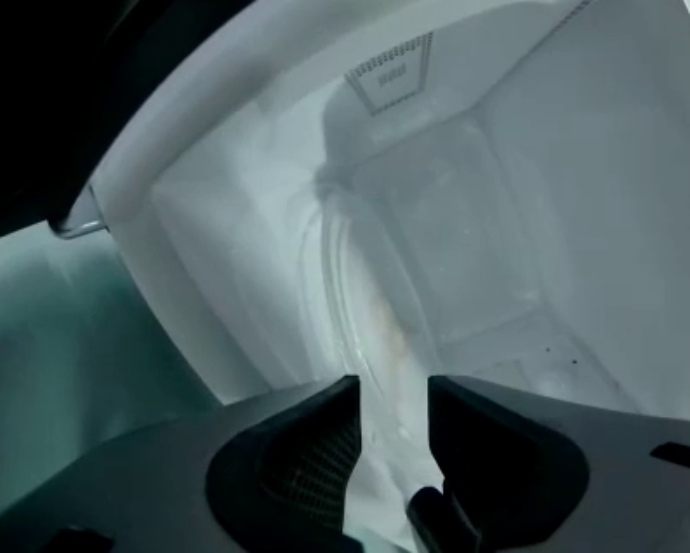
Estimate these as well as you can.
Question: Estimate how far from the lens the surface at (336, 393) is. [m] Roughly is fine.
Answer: 0.09

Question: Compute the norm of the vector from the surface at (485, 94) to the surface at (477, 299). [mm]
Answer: 257

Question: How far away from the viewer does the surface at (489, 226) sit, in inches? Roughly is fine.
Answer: 12

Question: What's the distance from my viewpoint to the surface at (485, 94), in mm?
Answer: 189

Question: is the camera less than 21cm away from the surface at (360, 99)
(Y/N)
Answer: Y

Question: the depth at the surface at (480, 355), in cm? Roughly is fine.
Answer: 32

